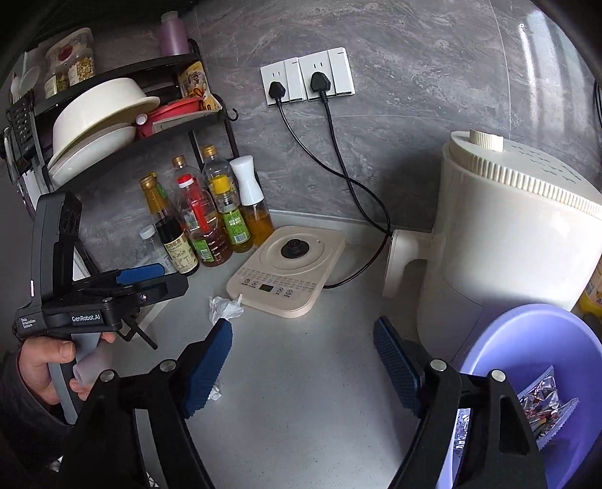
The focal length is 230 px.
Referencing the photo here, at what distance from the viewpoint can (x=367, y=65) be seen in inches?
10.14

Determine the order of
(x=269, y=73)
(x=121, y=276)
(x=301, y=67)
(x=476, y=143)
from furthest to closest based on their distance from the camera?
(x=269, y=73) > (x=301, y=67) > (x=121, y=276) > (x=476, y=143)

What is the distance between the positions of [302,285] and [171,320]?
27.3 cm

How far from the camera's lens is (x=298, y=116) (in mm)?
376

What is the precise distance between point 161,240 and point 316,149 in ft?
1.242

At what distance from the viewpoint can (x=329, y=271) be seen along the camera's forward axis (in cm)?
40.1

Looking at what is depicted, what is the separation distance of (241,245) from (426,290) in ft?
1.333

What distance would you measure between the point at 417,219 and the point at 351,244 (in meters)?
0.149

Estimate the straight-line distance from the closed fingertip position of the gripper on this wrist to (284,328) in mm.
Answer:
235

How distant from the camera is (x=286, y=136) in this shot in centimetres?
41.6

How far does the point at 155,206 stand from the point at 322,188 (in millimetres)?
351

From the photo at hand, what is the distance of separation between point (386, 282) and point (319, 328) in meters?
0.121

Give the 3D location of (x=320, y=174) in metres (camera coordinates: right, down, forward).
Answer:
(0.038, -0.165, 0.439)

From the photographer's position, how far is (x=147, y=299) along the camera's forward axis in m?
0.137

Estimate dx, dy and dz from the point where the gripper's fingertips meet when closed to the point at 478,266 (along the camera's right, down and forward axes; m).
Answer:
(0.143, -0.029, 0.019)

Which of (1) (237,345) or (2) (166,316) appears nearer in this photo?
(1) (237,345)

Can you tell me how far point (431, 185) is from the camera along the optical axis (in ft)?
1.097

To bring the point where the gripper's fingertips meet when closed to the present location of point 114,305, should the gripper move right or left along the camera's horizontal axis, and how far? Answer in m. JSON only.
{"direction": "left", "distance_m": 0.117}

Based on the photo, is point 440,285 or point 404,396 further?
point 440,285

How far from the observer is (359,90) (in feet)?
0.961

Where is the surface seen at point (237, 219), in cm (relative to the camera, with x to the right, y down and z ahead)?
(-14.0, -8.3, 49.2)

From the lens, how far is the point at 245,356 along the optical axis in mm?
318

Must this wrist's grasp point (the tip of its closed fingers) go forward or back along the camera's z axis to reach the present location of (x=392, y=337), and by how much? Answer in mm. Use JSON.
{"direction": "back", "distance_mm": 40}

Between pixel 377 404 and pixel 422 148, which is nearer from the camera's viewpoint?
pixel 377 404

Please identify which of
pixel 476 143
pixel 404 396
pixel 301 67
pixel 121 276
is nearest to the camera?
pixel 404 396

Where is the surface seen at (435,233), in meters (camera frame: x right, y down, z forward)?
(0.151, -0.027, 0.228)

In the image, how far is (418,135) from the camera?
0.967 ft
